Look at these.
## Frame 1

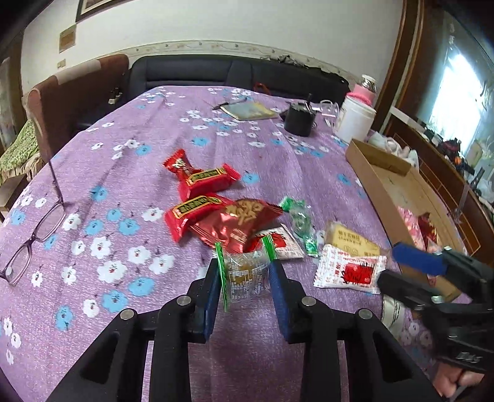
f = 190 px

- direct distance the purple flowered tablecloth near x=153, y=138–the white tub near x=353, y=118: 40.8 centimetres
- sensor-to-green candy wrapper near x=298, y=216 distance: 18.0 centimetres
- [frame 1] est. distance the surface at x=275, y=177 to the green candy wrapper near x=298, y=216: 7.6 centimetres
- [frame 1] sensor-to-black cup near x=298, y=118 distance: 33.8 centimetres
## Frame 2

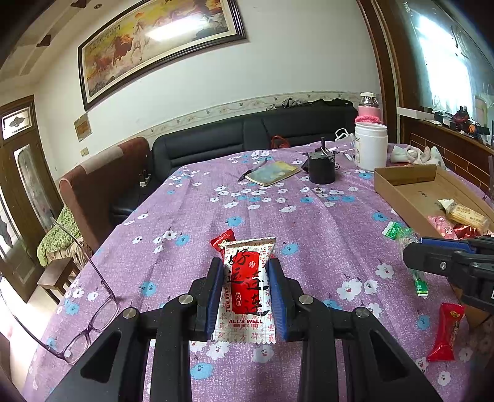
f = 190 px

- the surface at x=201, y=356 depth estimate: 12.9 centimetres
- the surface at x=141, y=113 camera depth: 148.5 centimetres
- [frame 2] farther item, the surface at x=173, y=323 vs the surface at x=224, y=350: the surface at x=224, y=350
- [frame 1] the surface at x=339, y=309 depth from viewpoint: 13.1 centimetres
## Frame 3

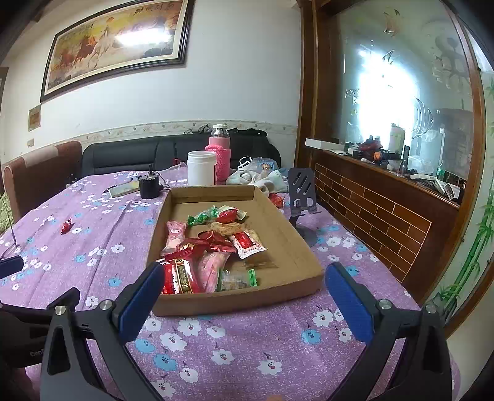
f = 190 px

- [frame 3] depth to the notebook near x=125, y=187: 51.5 centimetres
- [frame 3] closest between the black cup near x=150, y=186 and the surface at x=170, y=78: the black cup near x=150, y=186
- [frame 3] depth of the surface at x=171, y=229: 29.2 centimetres
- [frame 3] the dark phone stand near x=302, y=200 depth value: 31.7 centimetres
